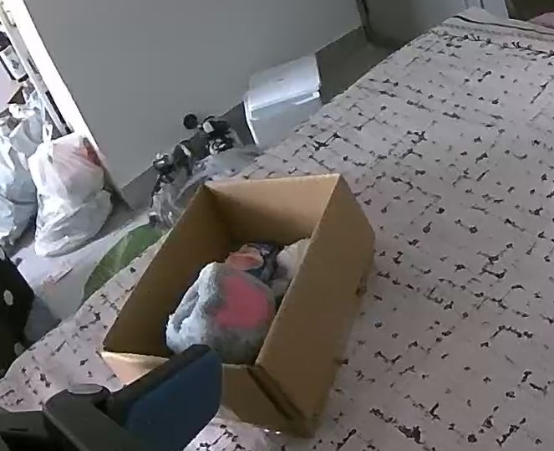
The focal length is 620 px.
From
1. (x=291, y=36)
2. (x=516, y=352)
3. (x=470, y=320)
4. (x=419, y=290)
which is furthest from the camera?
(x=291, y=36)

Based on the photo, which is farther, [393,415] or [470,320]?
[470,320]

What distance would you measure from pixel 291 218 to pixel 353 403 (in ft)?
0.610

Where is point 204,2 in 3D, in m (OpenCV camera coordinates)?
(-0.211, -0.583, 1.585)

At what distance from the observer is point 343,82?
5.927 ft

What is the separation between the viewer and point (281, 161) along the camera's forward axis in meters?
0.727

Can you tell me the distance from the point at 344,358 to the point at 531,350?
0.494 ft

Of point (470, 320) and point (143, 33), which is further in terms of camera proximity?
point (143, 33)

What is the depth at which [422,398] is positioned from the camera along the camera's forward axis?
424 millimetres

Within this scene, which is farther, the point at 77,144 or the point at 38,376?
the point at 77,144

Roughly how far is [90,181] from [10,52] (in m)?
0.465

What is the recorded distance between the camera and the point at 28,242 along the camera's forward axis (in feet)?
5.688

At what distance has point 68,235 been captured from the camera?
1.619m

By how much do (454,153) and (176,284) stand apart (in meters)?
0.310

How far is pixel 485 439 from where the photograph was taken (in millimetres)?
382

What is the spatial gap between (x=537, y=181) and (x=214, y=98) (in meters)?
1.275

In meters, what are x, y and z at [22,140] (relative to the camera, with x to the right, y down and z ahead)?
(-0.724, -0.224, 1.648)

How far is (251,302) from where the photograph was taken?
0.471 meters

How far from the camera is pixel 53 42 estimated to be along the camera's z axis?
141.3 centimetres

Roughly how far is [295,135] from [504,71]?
0.865 feet

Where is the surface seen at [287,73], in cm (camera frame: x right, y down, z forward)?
(2.2, -40.5, 164.7)

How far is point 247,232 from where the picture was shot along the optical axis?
23.95 inches

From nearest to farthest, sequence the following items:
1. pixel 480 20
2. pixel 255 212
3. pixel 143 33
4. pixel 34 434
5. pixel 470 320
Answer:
1. pixel 34 434
2. pixel 470 320
3. pixel 255 212
4. pixel 480 20
5. pixel 143 33
